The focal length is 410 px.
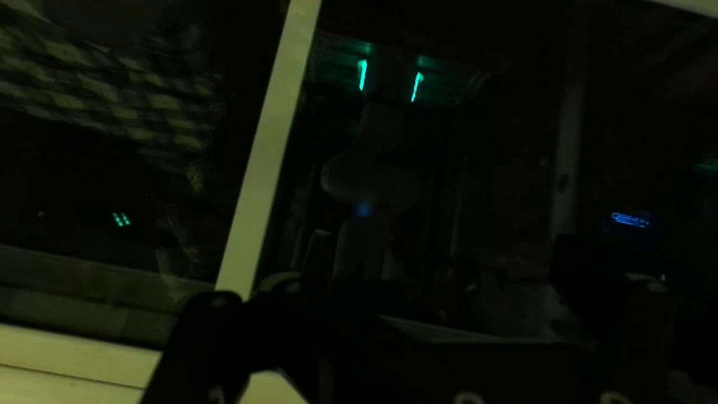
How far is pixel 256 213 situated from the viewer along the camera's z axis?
200 mm

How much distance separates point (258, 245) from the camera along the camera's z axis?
0.196 m

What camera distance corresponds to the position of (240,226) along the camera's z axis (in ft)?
0.645

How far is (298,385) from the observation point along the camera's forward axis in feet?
0.362

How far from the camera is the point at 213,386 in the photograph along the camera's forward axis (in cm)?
8.2

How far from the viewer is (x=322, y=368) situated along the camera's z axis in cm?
9.7

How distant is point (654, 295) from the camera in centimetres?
11.2

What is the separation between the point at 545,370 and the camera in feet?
0.287

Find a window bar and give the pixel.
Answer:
[263, 151]
